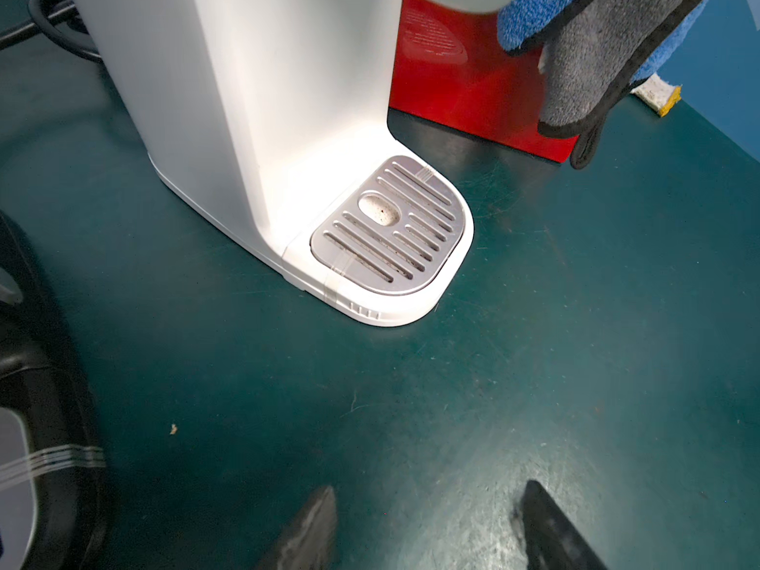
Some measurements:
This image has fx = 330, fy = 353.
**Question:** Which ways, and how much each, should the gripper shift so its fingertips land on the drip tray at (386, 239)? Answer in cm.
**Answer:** Left by 2.4 centimetres, up by 2.5 centimetres and forward by 11.7 centimetres

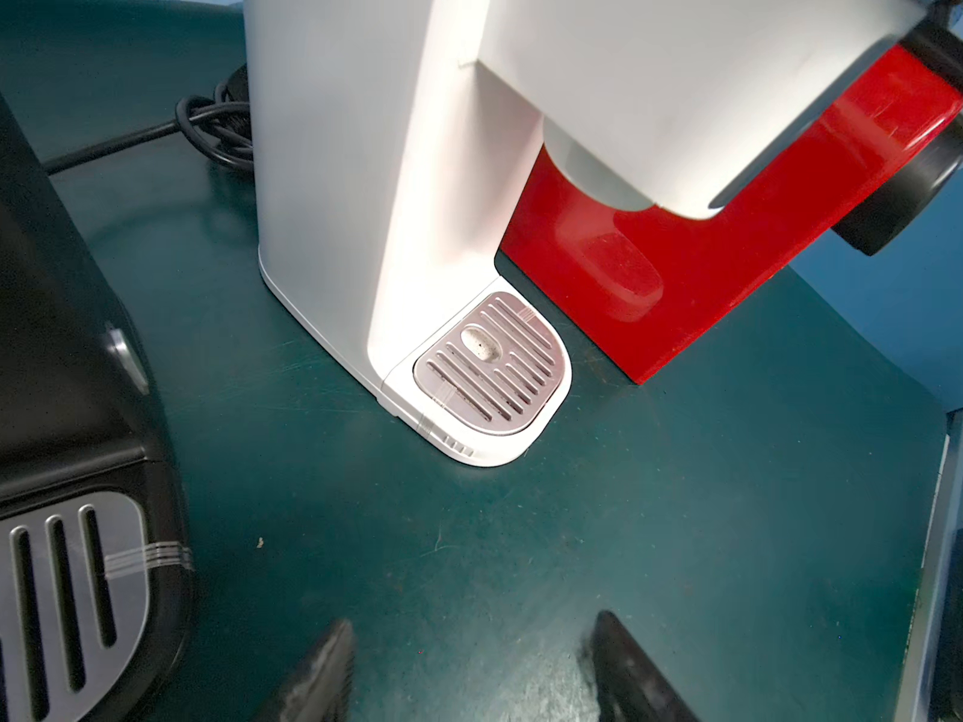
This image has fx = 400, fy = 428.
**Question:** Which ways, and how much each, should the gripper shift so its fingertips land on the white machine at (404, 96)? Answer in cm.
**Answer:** Left by 2.1 centimetres, up by 10.2 centimetres and forward by 8.2 centimetres

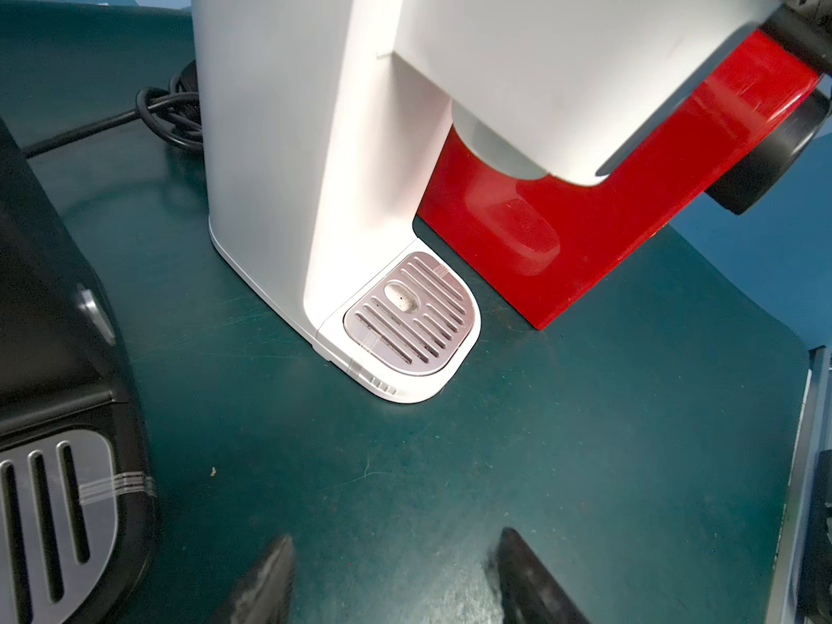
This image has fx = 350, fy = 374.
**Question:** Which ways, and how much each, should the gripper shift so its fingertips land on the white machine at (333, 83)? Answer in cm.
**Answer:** Left by 2.2 centimetres, up by 10.2 centimetres and forward by 8.2 centimetres

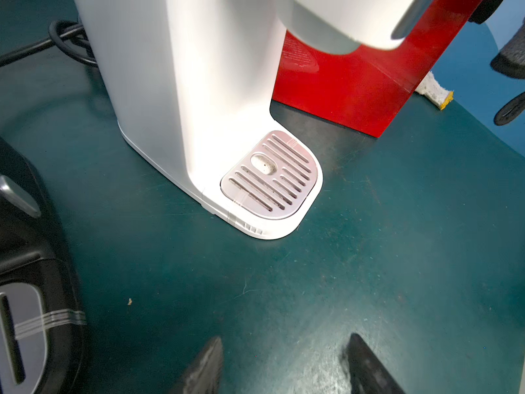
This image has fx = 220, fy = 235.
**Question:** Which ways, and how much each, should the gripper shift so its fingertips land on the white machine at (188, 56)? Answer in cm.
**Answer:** Left by 4.8 centimetres, up by 9.9 centimetres and forward by 6.7 centimetres

